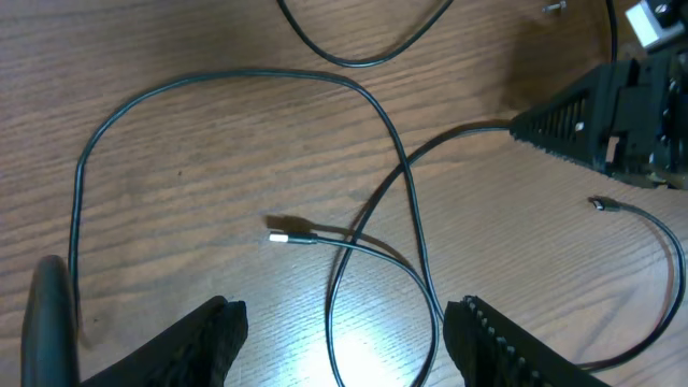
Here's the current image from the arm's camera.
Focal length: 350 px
The camera sees the spot at column 550, row 42 at a depth of 32.2 cm.
From the lens, the spot at column 86, row 68 is about 23.7 cm away.
The spot at column 9, row 94 lies at roughly 22.8 cm from the camera.
Seen from the camera, the spot at column 488, row 32 lies at a depth of 30.8 cm.
Measured point to point, the spot at column 630, row 297 and the spot at column 488, row 32 are 29.3 cm apart.
The range from the camera to the spot at column 514, row 311 is 31.3 cm.
In camera coordinates, the spot at column 630, row 297 has a depth of 34.2 cm.
